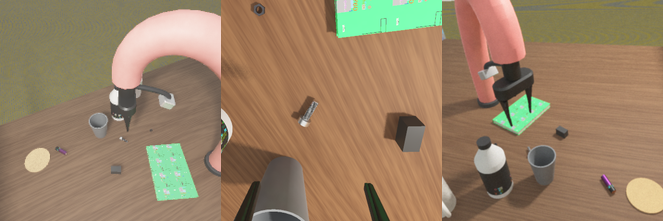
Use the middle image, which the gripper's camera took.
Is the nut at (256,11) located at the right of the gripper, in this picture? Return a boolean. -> False
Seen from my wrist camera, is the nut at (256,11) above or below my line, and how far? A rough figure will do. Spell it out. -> Up by nine centimetres
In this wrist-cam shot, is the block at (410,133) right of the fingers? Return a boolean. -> True
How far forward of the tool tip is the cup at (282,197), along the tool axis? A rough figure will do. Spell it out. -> Five centimetres
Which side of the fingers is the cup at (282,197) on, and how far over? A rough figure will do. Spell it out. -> Left by three centimetres
